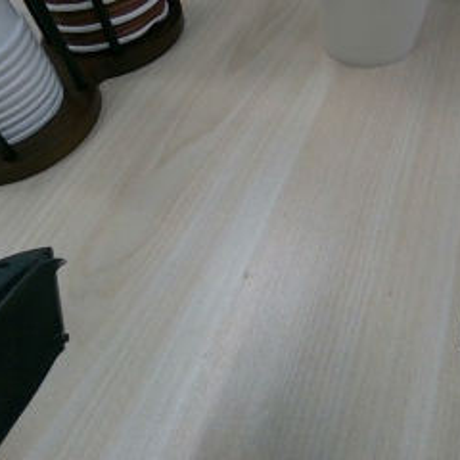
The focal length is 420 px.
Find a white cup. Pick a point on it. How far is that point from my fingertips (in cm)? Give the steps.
Where the fingertips would meet: at (265, 258), depth ~ 11.4 cm
White cup: at (368, 25), depth ~ 22.5 cm
Ahead = object depth - fingertip depth = 22.5 - 11.4 = 11.1 cm
Right of the fingertips ~ 6.6 cm
Down from the fingertips ~ -11.9 cm
Straight-line distance = sqrt(ahead**2 + right**2 + down**2) = sqrt(11.1**2 + 6.6**2 + (-11.9)**2) = 17.6 cm
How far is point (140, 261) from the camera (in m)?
0.191
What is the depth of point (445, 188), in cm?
18.9
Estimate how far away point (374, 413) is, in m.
0.140
